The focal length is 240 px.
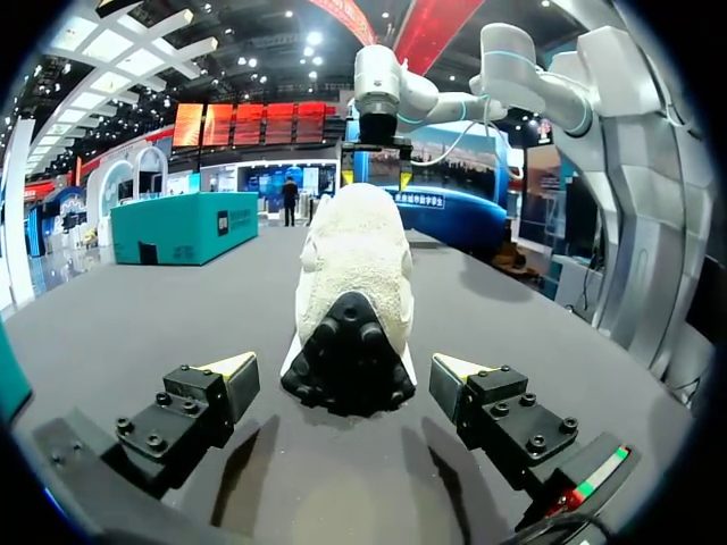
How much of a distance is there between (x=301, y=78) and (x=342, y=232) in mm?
6617

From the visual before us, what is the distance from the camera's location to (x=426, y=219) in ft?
7.26

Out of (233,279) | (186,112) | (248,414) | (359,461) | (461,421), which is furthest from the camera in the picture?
(186,112)

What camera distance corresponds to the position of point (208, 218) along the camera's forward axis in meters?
0.41

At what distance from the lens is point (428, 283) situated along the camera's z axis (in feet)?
1.21

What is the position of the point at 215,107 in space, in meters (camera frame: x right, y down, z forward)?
(-3.617, -4.264, 4.413)

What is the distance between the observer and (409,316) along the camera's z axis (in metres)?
0.13

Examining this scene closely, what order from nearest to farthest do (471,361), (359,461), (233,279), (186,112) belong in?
(359,461) < (471,361) < (233,279) < (186,112)

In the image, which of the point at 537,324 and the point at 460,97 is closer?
the point at 537,324

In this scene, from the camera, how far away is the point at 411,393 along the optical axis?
138 mm

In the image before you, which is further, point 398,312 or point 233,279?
point 233,279

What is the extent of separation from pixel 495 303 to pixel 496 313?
0.120 feet

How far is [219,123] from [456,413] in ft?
22.75

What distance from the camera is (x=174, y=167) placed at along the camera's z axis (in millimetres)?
4759

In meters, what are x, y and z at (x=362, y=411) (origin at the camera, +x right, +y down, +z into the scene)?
(0.006, 0.087, 0.129)

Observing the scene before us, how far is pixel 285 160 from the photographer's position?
555.9 cm

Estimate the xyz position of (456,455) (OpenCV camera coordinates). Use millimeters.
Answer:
(55, 100, 92)

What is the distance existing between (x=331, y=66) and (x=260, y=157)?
300.5cm

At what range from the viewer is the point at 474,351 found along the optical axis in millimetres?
190

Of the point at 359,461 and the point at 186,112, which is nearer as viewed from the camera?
the point at 359,461

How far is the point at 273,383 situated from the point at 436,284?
289mm

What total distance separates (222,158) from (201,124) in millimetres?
1222

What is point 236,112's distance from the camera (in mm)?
4659
